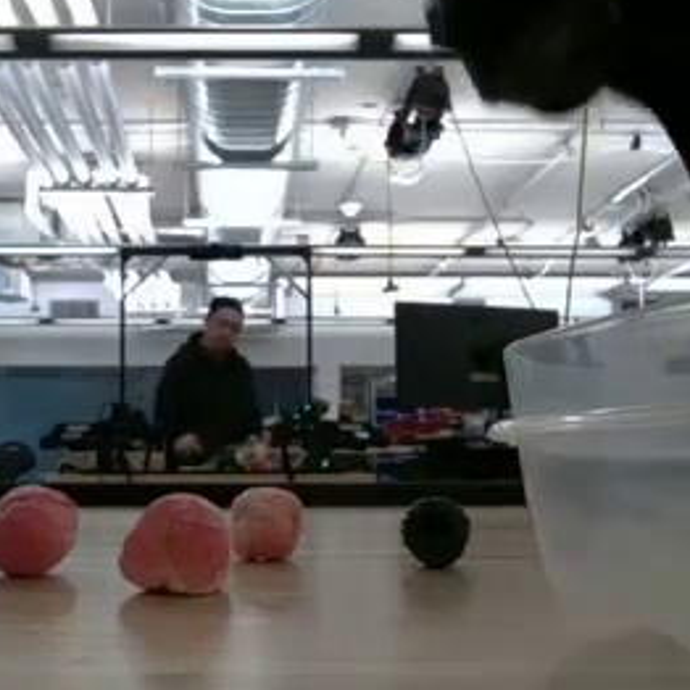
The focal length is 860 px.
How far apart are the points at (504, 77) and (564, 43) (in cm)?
1.8
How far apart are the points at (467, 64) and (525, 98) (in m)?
0.026
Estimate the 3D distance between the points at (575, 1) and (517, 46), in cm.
1.7
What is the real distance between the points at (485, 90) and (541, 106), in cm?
3.0
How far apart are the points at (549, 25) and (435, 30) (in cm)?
3.0
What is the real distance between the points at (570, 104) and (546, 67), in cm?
2.6
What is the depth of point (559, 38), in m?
0.237
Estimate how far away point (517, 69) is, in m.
0.245
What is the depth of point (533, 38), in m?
0.234
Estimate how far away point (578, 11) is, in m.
0.229
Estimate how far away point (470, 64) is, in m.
0.246
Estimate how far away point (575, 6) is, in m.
0.227
